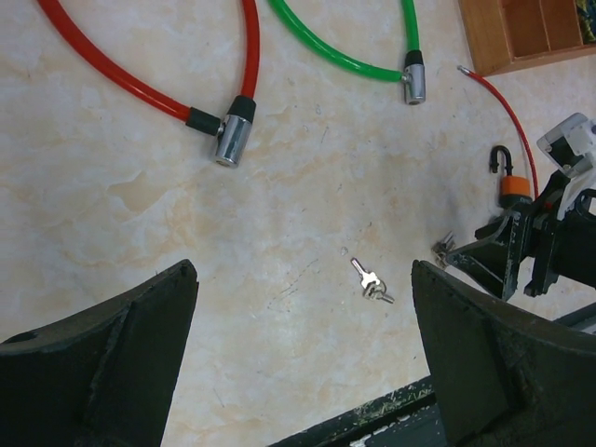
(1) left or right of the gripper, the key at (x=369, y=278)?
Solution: right
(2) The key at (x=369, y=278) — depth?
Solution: about 0.386 meters
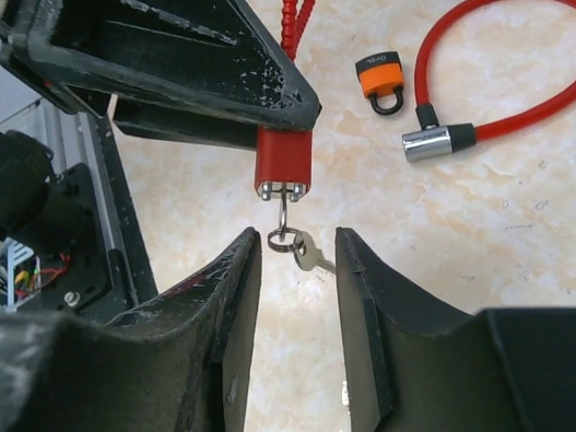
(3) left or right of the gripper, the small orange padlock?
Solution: right
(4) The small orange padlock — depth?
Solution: about 0.429 meters
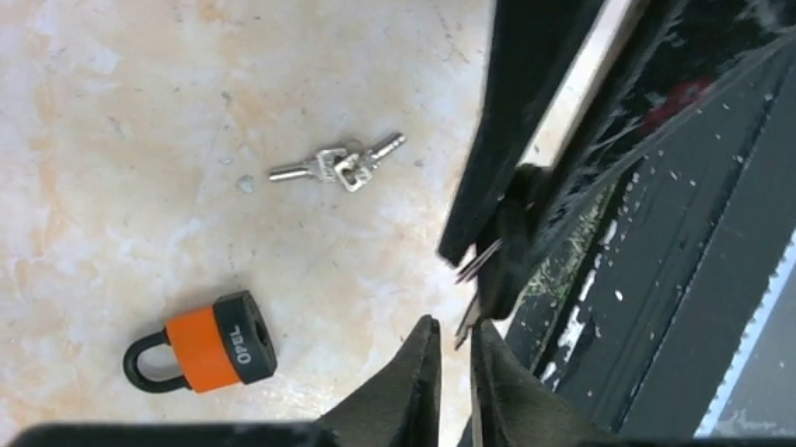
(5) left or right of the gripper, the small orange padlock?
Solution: left
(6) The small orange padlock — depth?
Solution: about 0.271 meters
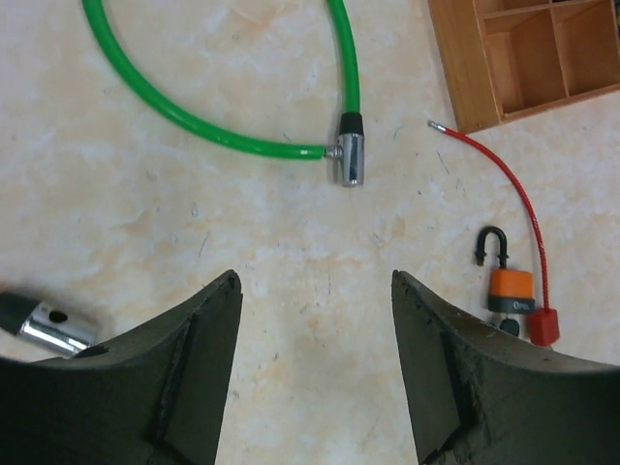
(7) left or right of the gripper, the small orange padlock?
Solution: right
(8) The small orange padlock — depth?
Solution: about 0.360 meters
